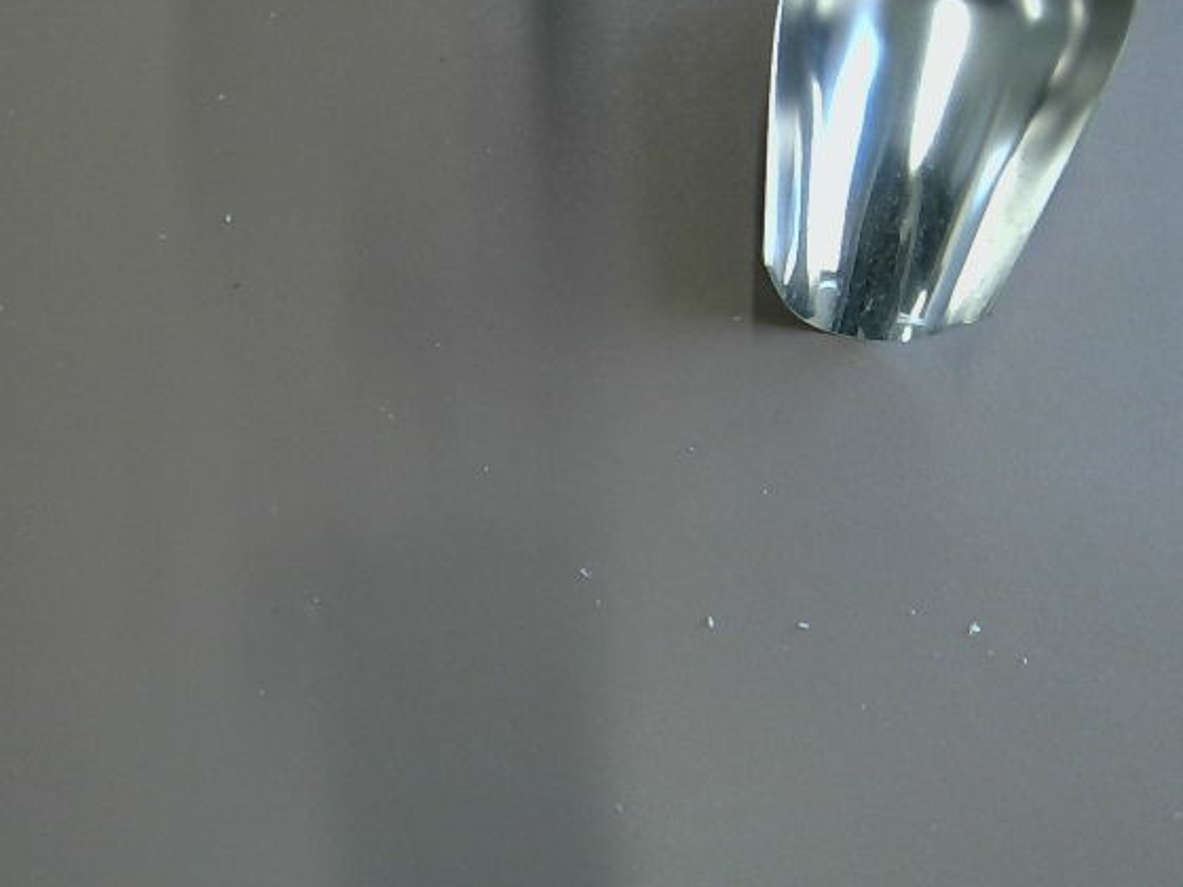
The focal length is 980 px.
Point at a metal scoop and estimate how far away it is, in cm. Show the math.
Position in the image: (955, 5)
Edges: (773, 92), (1089, 112)
Size in pixels = √((1089 - 773)² + (112 - 92)²) = 317 px
True size ≈ 9.0 cm
Depth = focal length × true size / size in pixels = 980 × 9.0 / 317 = 27.8 cm
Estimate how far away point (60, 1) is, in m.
0.345
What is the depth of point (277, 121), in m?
0.335
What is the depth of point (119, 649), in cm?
33.1
